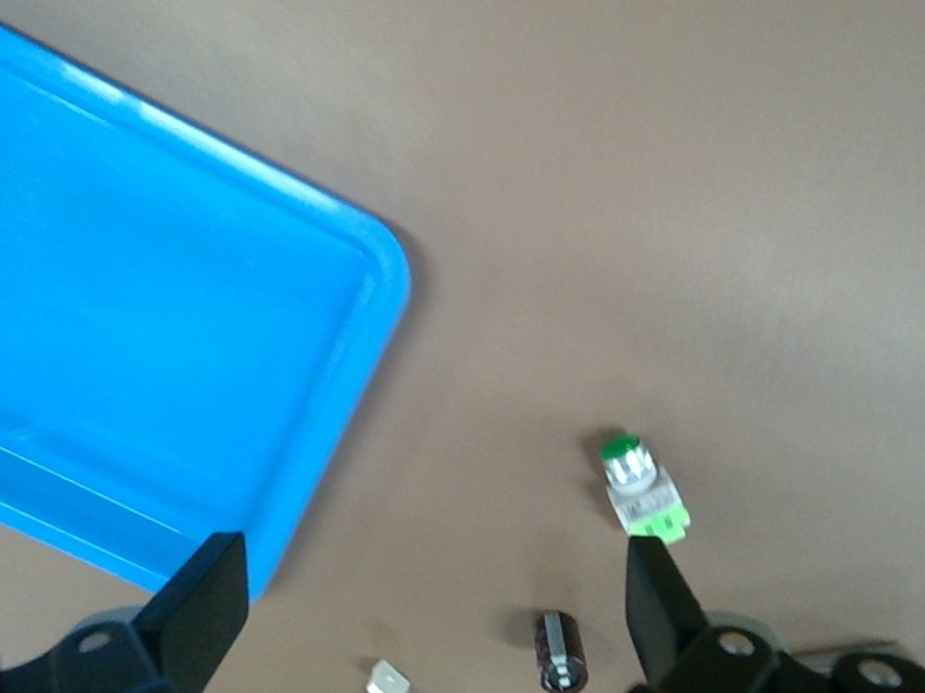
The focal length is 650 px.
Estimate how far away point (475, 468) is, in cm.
39.7
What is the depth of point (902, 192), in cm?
35.8
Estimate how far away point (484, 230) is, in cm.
36.7
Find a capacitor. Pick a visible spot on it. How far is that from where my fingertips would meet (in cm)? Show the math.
Where the fingertips would meet: pixel (436, 571), depth ≈ 16.4 cm
Capacitor: pixel (559, 645), depth ≈ 38.4 cm
Forward = object depth − fingertip depth = 38.4 − 16.4 = 22.0 cm
Right of the fingertips ≈ 5.9 cm
Down from the fingertips ≈ 12.8 cm
Straight-line distance = √(forward² + right² + down²) = √(22.0² + 5.9² + 12.8²) = 26.1 cm
